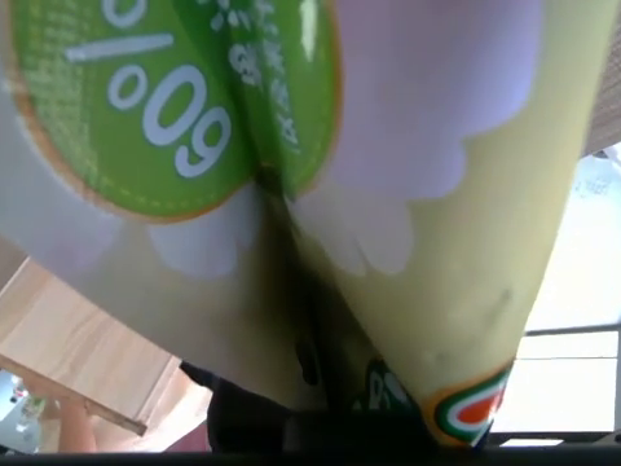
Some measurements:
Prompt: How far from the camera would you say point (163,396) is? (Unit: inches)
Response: 26.5 inches.

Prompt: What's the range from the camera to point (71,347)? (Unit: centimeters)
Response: 60.6 centimeters.

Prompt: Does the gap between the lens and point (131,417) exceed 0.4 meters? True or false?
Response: True.

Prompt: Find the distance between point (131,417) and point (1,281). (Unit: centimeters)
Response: 27.5 centimeters.

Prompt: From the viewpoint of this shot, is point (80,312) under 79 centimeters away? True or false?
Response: True.

